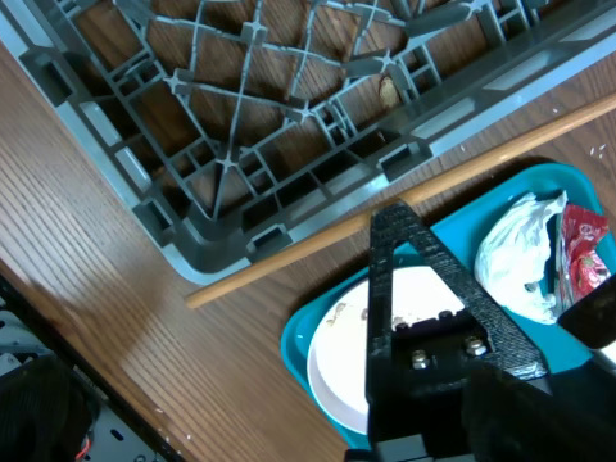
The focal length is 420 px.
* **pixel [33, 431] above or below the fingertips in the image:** Below.
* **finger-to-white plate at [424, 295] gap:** 32 centimetres.
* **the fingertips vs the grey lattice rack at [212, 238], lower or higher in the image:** Lower.
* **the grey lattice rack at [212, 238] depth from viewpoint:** 30 centimetres.
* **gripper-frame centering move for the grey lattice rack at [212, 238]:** 4 centimetres left; 7 centimetres down.
